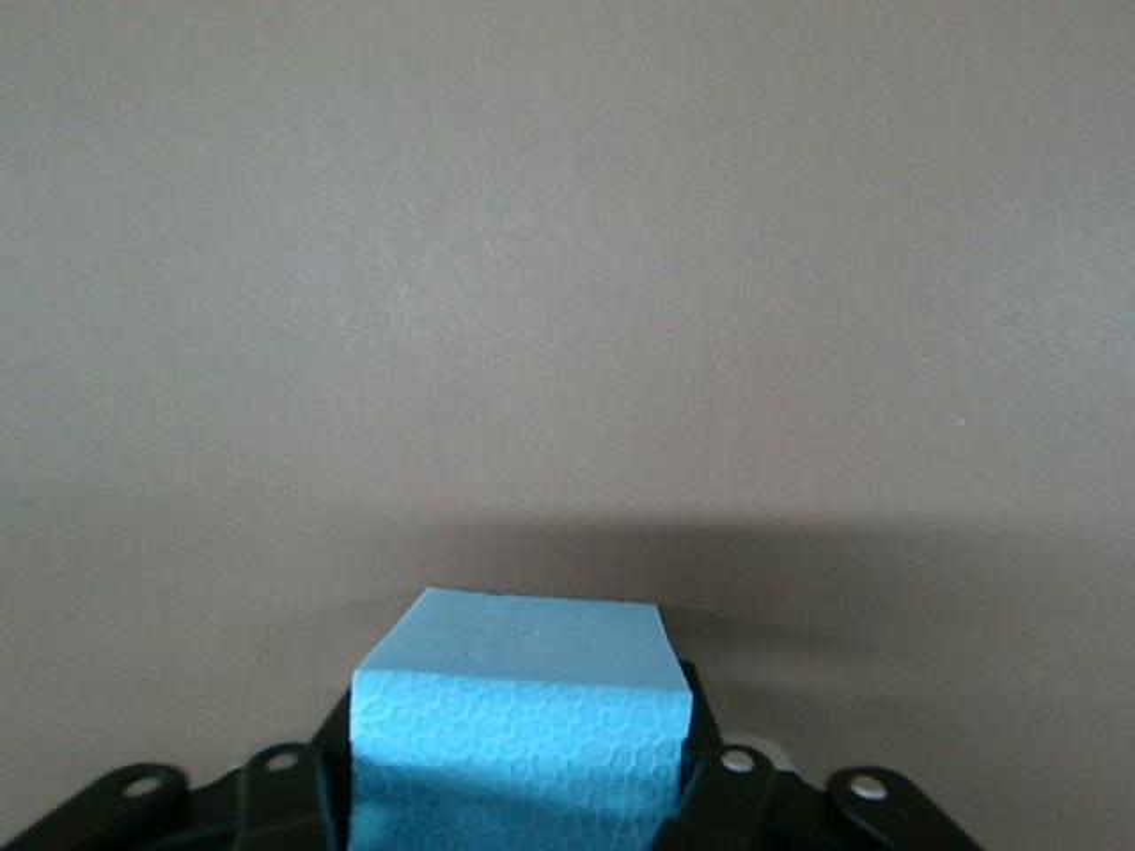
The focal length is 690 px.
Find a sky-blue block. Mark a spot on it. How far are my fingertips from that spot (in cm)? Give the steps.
Where the fingertips would meet: at (529, 692), depth ≈ 16.4 cm
Sky-blue block: at (522, 722), depth ≈ 12.4 cm
Forward = object depth − fingertip depth = 12.4 − 16.4 = -4.0 cm
Right of the fingertips ≈ 0.1 cm
Down from the fingertips ≈ -1.0 cm
Distance = √(forward² + right² + down²) = √((-4.0)² + 0.1² + (-1.0)²) = 4.1 cm
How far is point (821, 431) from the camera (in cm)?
17.3
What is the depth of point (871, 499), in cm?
17.4
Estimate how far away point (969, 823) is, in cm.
17.7
